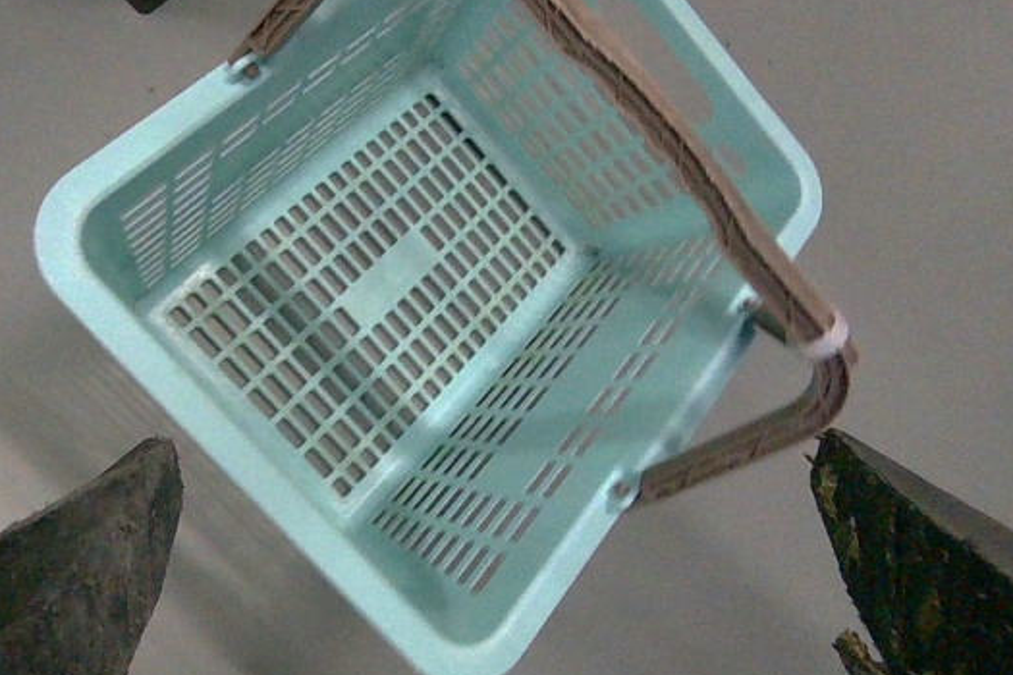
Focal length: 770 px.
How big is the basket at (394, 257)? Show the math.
Actual size: about 27.1 cm
Edge pixels: (278, 39), (688, 485)
Apparent size = sqrt((688 - 278)^2 + (485 - 39)^2) = 606 px
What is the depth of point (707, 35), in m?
0.458
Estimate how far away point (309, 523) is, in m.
0.307
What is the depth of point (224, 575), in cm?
46.7
